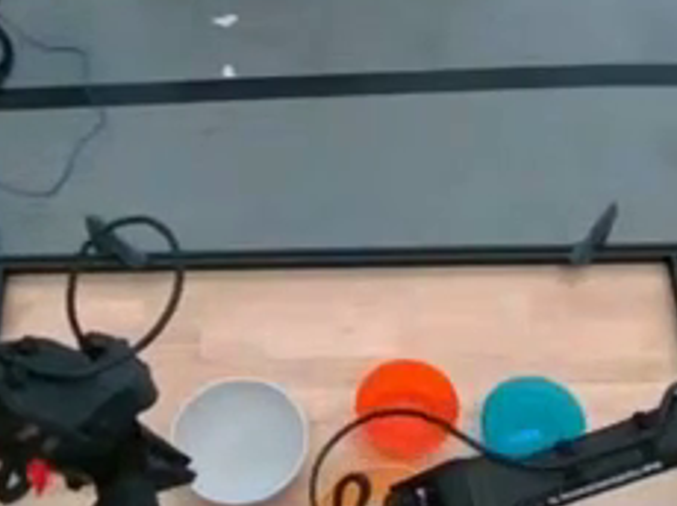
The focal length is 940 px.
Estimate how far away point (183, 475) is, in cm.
75.9
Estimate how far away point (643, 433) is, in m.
0.689
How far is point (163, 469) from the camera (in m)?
0.733
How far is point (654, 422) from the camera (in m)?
0.687
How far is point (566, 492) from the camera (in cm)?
71.8
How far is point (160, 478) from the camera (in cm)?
74.5
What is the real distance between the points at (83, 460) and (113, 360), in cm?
7.7
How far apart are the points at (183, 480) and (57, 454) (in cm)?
11.9
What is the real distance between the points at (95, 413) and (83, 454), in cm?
3.8
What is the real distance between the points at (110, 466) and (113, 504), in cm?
5.1
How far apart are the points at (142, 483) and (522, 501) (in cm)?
28.5
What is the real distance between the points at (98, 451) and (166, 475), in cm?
6.6
